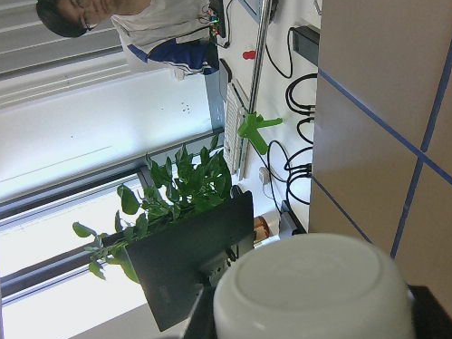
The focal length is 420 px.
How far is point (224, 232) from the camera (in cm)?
107.3
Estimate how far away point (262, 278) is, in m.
0.125
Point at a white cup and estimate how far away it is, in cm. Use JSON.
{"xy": [312, 303], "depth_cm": 11.2}
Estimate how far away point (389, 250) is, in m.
0.676
